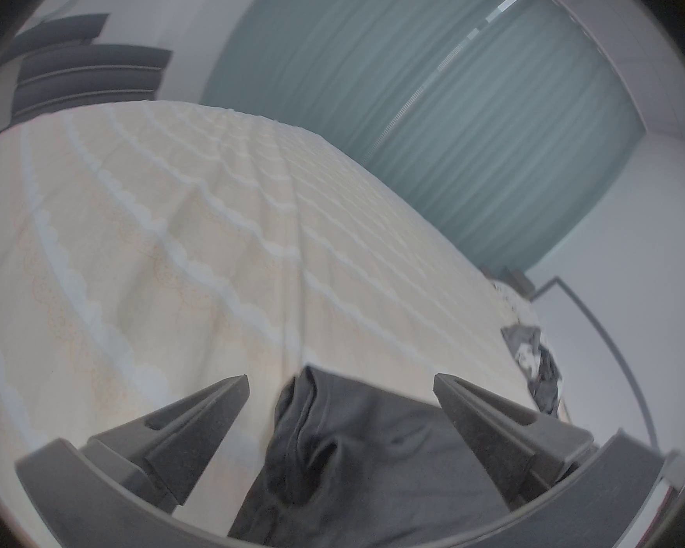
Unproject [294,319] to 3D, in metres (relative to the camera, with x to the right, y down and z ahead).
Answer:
(-0.038, 0.036, 0.154)

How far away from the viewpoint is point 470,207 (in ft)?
4.428

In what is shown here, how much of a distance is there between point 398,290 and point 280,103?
1633 millimetres

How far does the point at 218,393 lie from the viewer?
0.066m

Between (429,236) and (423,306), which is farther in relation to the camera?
(429,236)

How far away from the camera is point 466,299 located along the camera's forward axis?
20.67 inches

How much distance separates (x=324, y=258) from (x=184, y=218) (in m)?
0.153

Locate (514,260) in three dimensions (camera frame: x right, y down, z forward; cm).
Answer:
(155.4, -13.1, 149.7)

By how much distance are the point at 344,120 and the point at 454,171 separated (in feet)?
2.799

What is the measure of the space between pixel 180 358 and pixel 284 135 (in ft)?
2.411

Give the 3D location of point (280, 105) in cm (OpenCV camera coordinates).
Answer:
(-44.4, -123.5, 118.4)

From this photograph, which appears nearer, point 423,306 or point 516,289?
point 423,306

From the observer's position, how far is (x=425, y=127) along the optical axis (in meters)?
1.143

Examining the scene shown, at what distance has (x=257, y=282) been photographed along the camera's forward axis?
159mm

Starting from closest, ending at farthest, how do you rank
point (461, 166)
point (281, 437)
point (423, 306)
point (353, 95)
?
point (281, 437) < point (423, 306) < point (353, 95) < point (461, 166)

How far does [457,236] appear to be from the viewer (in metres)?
1.485

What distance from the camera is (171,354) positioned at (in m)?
0.086

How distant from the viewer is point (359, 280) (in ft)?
0.838

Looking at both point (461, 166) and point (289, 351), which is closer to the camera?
point (289, 351)

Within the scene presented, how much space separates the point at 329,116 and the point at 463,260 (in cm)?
130.7

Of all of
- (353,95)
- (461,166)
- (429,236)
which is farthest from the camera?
(461,166)

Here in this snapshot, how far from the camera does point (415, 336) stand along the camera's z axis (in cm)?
24.4

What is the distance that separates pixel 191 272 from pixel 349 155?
149.6 centimetres
